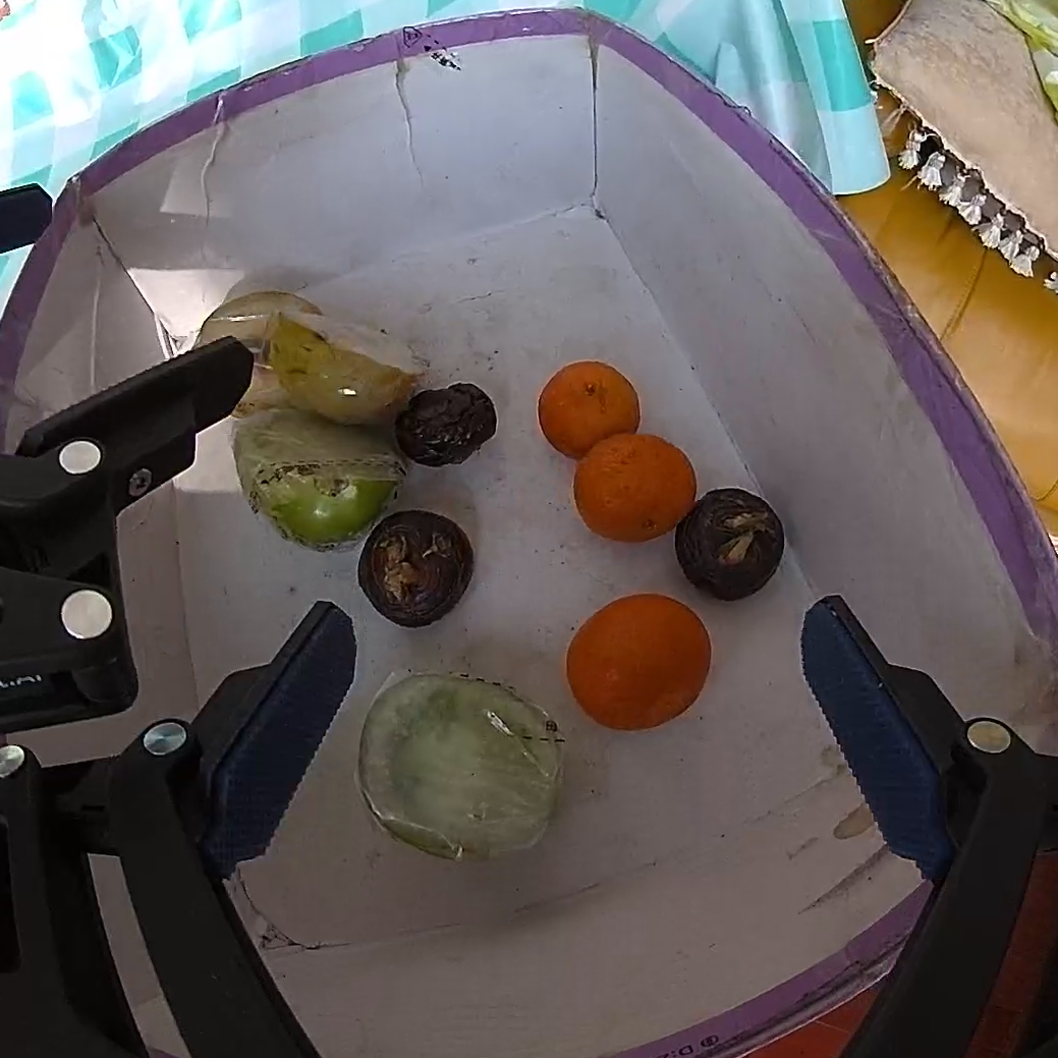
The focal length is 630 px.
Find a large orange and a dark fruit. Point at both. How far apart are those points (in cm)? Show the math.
Large orange: pixel (637, 665), depth ~ 17.2 cm
Dark fruit: pixel (728, 541), depth ~ 20.4 cm
Difference across the image ~ 4.5 cm
Depth difference = 20.4 - 17.2 = 3.2 cm
Distance = sqrt(difference across the image**2 + depth difference**2) = sqrt(4.5**2 + 3.2**2) = 5.5 cm
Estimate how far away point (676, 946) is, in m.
0.11
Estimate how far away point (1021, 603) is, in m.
0.11
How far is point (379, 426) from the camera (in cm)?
22.5
